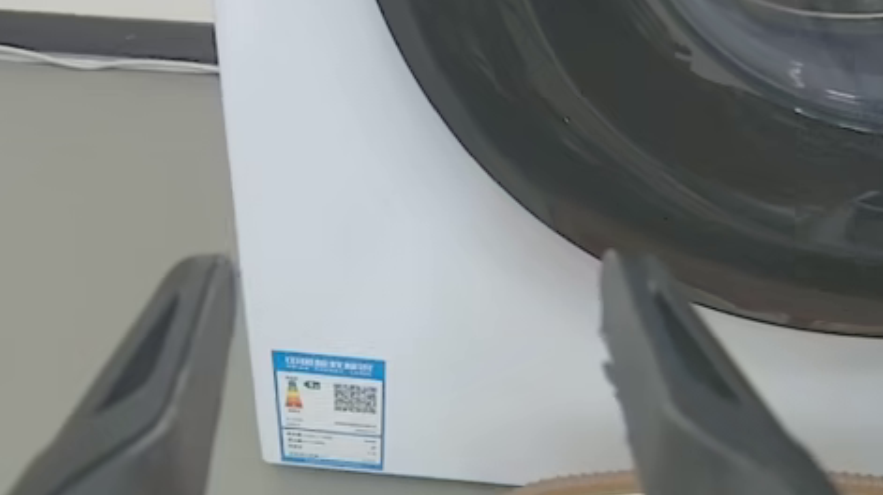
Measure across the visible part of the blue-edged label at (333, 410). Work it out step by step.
True size ≈ 6.7 cm
Edges: (278, 408), (383, 412)
Apparent size = √((383 - 278)² + (412 - 408)²) = 105 px
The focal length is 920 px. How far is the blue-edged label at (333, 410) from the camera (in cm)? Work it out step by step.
Distance from the camera = focal length · true size / apparent size = 920 · 6.7 / 105 = 58.7 cm
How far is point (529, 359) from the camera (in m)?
0.53
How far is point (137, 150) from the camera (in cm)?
92.0
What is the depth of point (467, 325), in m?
0.52
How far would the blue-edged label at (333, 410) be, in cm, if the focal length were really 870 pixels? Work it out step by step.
Distance from the camera = focal length · true size / apparent size = 870 · 6.7 / 105 = 55.5 cm
